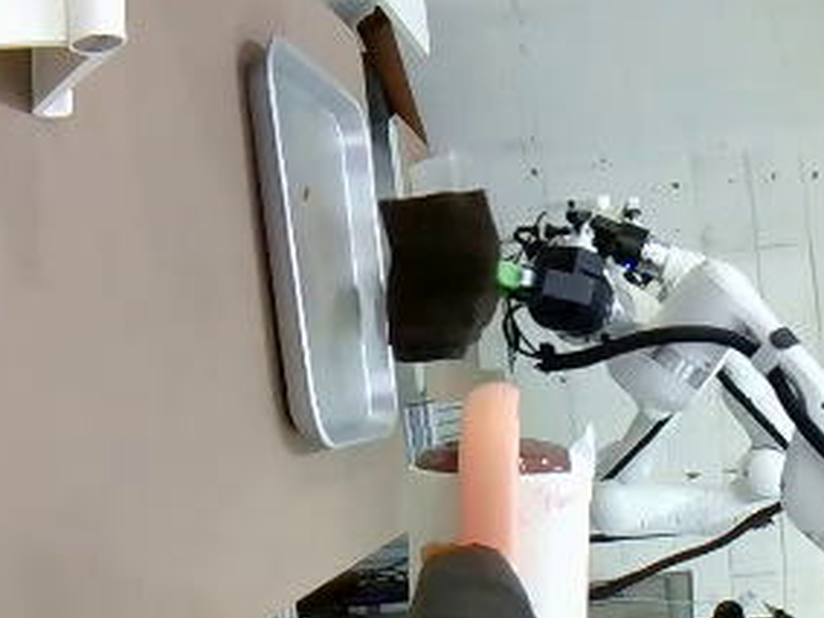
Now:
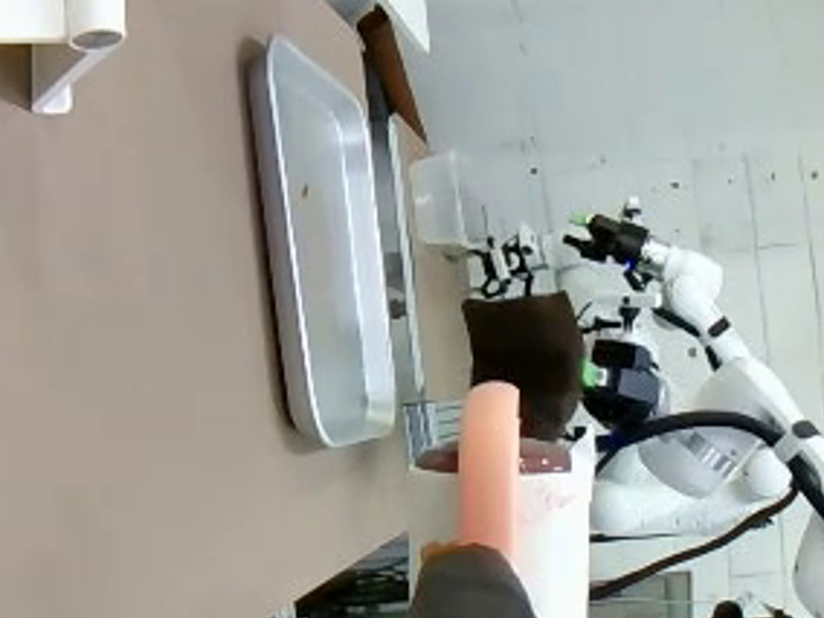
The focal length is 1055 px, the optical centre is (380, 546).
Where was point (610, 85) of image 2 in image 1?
[610, 85]
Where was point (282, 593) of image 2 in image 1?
[284, 594]
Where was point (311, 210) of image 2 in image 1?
[312, 211]
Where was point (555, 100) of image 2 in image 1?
[555, 100]
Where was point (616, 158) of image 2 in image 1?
[616, 158]
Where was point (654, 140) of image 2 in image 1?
[654, 140]
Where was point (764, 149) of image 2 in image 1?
[764, 149]
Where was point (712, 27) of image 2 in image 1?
[712, 27]
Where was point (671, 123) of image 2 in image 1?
[671, 123]
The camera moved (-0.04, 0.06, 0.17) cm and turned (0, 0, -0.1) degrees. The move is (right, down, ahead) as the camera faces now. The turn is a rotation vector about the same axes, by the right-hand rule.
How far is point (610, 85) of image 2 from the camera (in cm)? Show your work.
Same point in image 1: (610, 85)
Lens distortion: too large to triangulate
Estimated depth: about 377.2 cm
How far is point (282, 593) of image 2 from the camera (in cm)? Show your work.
Same point in image 1: (284, 594)
Lens distortion: small
Without the rotation = (284, 594) rotated by (0, 0, 0.1) degrees = (284, 594)
Shift in x = 284 - 282 = 2 px, too small to triangulate
Estimated depth: about 82.4 cm
